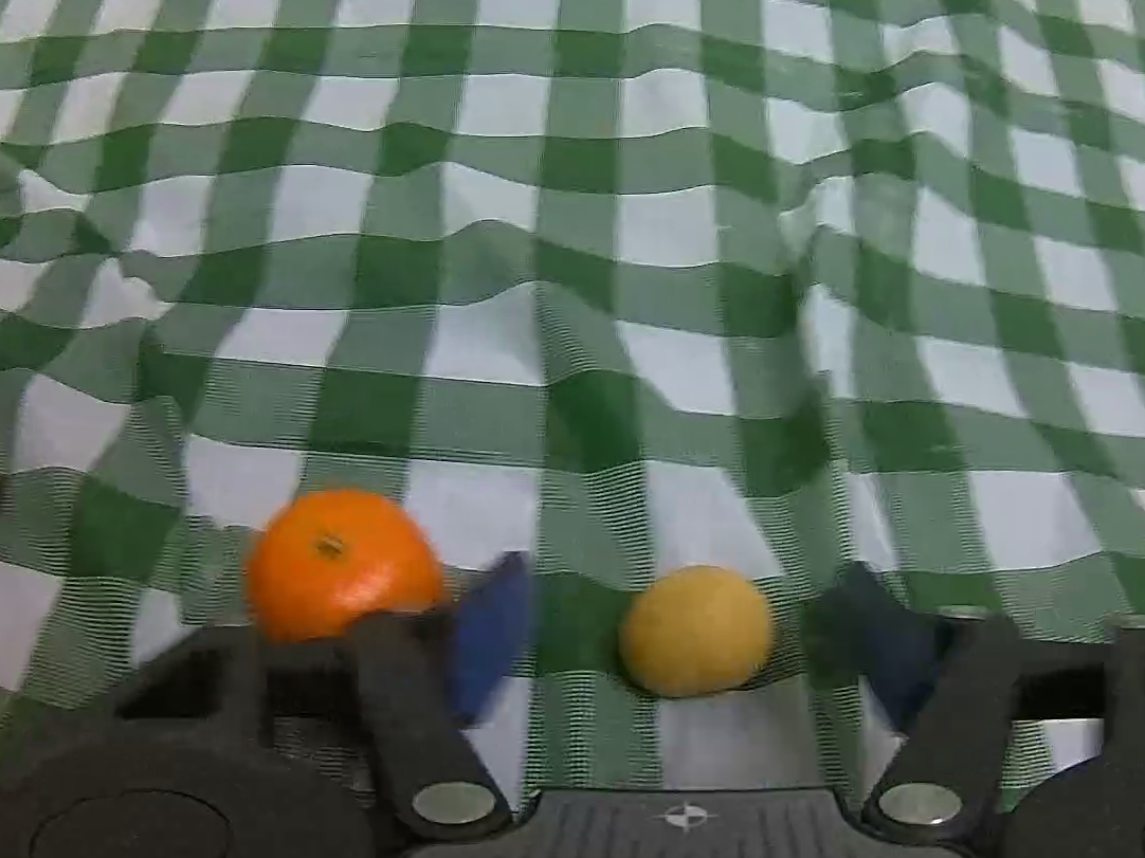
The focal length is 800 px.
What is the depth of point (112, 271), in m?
0.195
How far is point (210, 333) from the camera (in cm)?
19.6
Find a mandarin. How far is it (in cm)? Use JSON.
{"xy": [344, 563], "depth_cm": 12.5}
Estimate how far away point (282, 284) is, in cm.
21.6
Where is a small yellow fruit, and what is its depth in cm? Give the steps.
Location: (695, 632)
Endpoints: (618, 646), (772, 617)
Size in the image = sqrt((772 - 618)^2 + (646 - 617)^2) = 157 px
True size: about 3.0 cm
Depth = focal length * true size / size in the image = 800 * 3.0 / 157 = 15.3 cm
